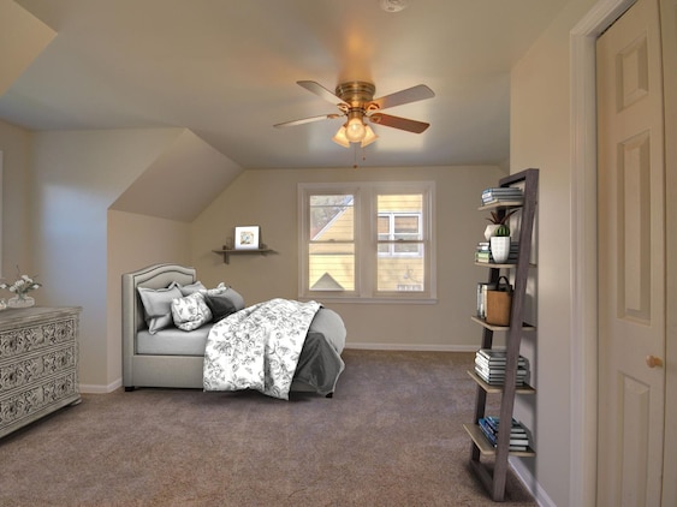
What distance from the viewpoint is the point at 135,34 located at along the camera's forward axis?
220cm

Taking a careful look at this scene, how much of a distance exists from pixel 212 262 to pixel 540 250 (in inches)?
186

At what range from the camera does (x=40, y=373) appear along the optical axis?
10.1ft

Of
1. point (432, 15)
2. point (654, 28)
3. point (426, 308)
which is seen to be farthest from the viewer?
point (426, 308)

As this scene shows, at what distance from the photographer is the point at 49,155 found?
3961 mm

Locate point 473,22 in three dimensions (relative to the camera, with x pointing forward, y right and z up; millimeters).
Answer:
(2144, 673, 1160)

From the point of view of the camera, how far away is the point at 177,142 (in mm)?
3959

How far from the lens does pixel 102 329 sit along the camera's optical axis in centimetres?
391

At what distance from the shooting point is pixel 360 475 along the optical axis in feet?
8.13

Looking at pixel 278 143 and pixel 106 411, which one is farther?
pixel 278 143

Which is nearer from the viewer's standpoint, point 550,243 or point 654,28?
point 654,28

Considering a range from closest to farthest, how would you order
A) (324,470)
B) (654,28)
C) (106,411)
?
(654,28) < (324,470) < (106,411)

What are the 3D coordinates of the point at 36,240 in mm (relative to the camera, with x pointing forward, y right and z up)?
(3980, -2889, 121)

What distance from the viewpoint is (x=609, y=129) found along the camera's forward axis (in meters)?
1.77

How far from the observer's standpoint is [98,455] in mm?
2664

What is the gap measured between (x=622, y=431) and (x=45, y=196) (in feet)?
15.4

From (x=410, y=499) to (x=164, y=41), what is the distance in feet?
9.13

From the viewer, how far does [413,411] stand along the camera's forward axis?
3.48 m

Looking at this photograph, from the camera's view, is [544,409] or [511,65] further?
[511,65]

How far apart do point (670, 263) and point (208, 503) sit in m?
2.30

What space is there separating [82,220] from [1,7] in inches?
93.4

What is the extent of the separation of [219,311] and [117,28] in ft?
9.20

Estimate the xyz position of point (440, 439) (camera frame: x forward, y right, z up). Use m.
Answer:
(2.97, 0.71, -1.29)
